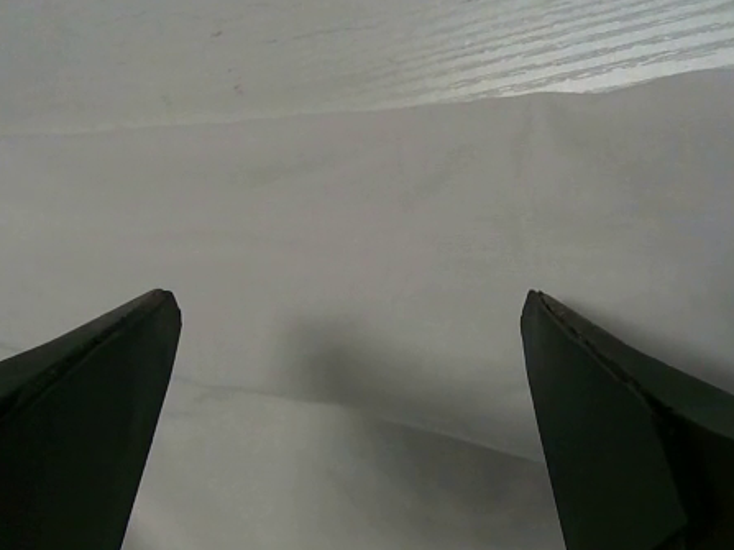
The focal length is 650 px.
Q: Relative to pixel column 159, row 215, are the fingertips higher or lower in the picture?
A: lower
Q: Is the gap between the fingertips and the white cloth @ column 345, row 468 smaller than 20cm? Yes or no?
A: yes
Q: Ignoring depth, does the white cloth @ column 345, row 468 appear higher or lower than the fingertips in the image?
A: lower
